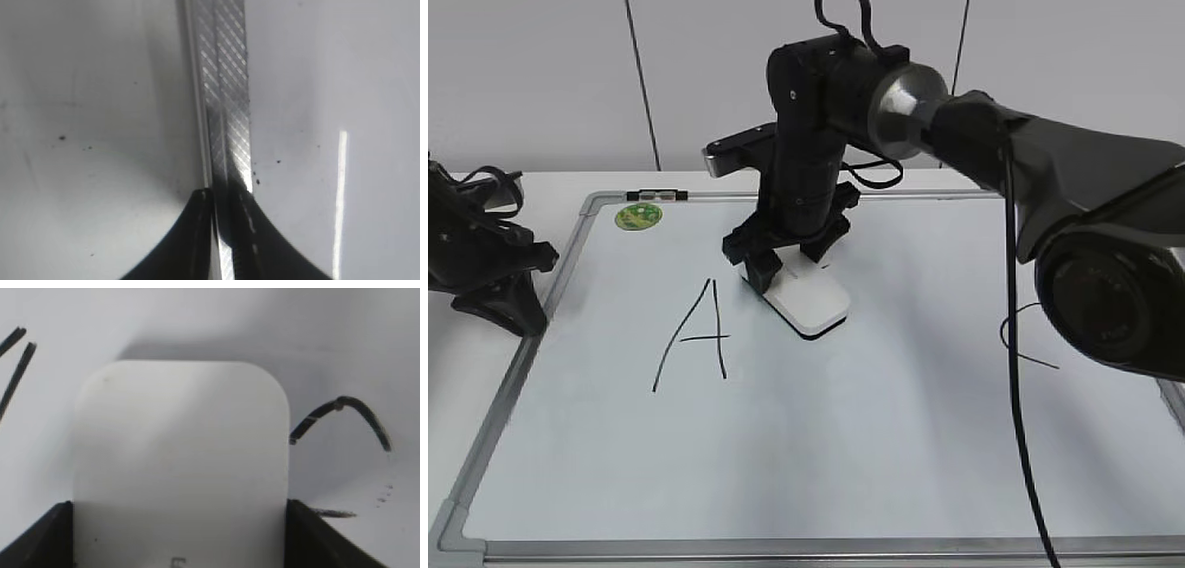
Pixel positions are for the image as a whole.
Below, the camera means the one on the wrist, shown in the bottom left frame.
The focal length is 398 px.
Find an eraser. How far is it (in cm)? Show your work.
Location: (179, 451)
Opposite edges: (74, 507), (285, 507)
Size in the image = 285 - 74 = 211 px
Actual size ~ 6.0 cm
Depth = focal length * actual size / size in the image = 398 * 6.0 / 211 = 11.3 cm
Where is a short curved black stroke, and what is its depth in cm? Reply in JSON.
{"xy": [365, 412], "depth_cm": 14.8}
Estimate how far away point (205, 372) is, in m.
0.113
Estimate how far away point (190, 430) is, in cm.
11.3
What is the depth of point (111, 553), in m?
0.115
